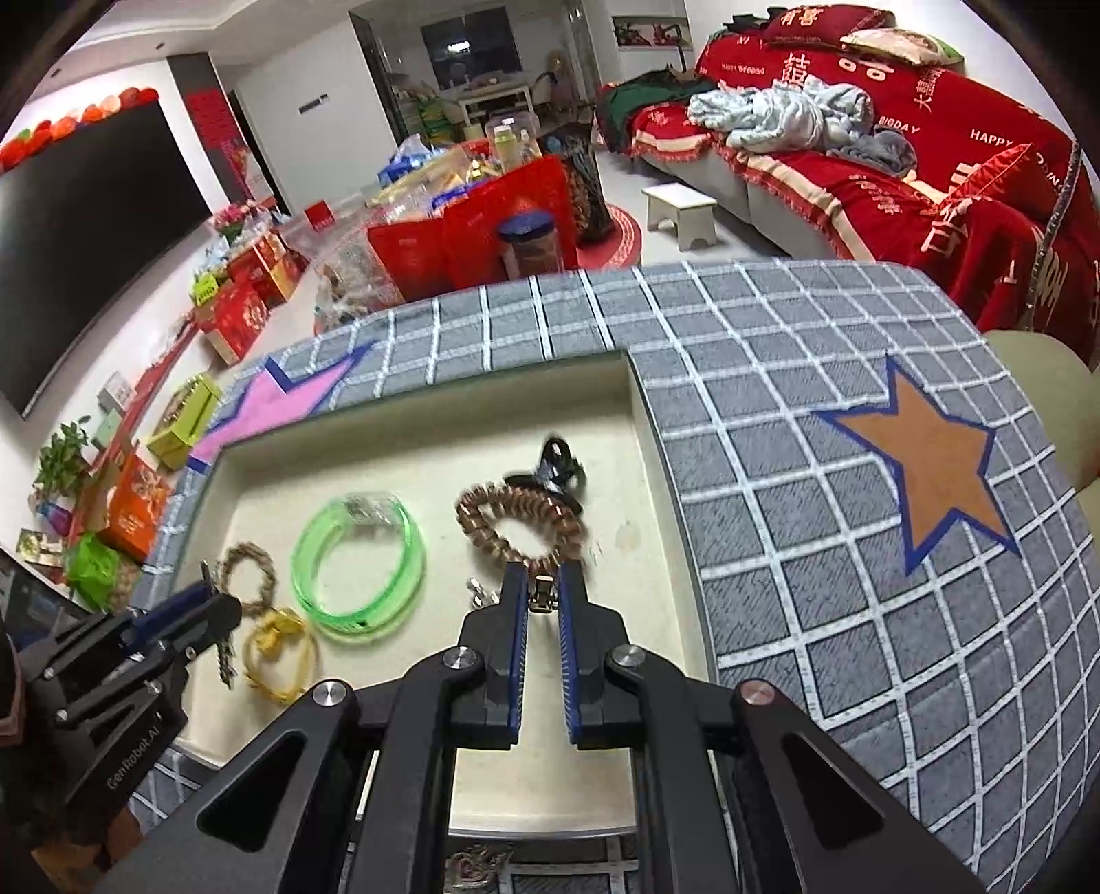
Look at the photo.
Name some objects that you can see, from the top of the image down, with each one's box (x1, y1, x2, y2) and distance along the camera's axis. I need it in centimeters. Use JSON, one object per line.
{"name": "white stool", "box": [641, 183, 718, 252], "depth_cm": 125.7}
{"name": "white rectangular tray", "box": [176, 353, 707, 836], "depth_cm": 24.2}
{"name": "black claw hair clip", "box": [505, 435, 586, 517], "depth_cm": 19.1}
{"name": "brown braided hair tie", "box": [456, 484, 583, 575], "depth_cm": 19.2}
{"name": "green plastic ring", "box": [291, 494, 426, 640], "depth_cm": 21.4}
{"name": "brown braided hair tie", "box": [216, 541, 277, 617], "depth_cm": 22.2}
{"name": "yellow hair tie", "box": [243, 608, 317, 706], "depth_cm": 17.9}

